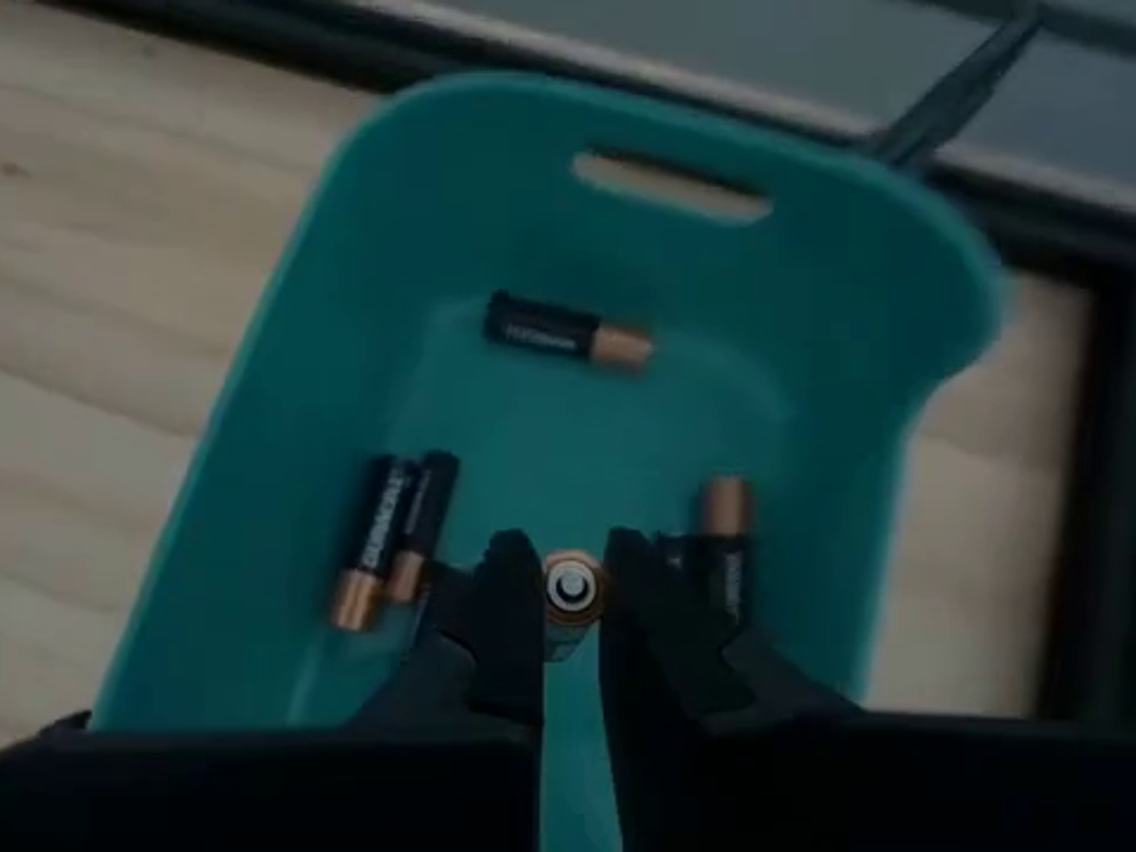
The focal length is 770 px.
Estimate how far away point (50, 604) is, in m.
0.221
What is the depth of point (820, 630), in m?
0.181
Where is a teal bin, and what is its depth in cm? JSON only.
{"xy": [815, 306], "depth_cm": 19.6}
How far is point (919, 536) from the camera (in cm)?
22.1
